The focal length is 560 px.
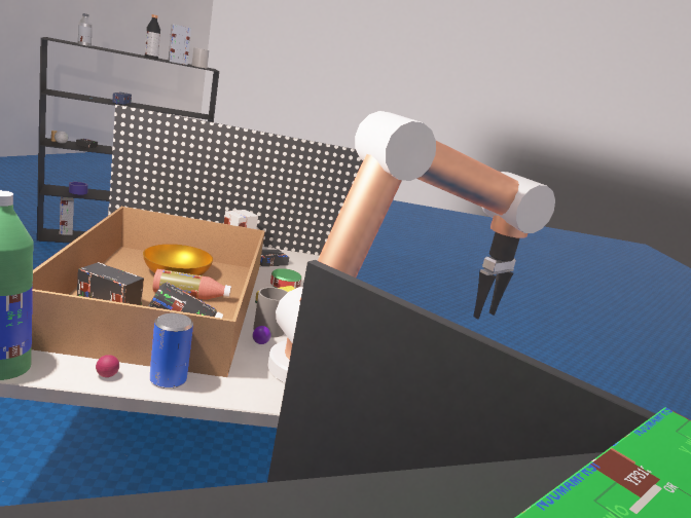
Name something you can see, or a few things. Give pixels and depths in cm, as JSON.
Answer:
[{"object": "ball", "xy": [107, 366], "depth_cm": 98.8}, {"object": "bottle", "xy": [4, 289], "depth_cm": 89.4}, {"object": "bowl", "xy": [177, 259], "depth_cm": 154.0}, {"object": "box", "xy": [109, 284], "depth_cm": 121.2}]

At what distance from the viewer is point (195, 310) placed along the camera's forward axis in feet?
3.690

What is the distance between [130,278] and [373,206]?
1.897 feet

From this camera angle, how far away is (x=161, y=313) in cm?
103.2

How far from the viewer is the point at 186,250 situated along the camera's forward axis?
5.087 feet

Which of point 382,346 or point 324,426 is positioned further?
point 324,426

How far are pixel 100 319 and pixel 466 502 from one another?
2.889 feet

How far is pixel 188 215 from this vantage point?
1.806 meters

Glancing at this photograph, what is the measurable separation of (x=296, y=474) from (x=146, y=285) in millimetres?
833

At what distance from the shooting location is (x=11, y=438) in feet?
5.443

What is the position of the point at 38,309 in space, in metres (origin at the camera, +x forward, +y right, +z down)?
(1.019, -0.554, 0.092)

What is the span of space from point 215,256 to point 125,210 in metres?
0.274

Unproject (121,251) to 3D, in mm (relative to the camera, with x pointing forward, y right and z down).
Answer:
(1569, -623, -21)

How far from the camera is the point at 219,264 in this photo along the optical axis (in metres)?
1.616

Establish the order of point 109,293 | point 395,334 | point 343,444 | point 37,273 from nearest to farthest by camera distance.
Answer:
point 395,334, point 343,444, point 37,273, point 109,293

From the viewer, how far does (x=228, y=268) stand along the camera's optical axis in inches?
62.98

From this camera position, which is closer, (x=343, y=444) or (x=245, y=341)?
(x=343, y=444)

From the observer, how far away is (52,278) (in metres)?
1.168
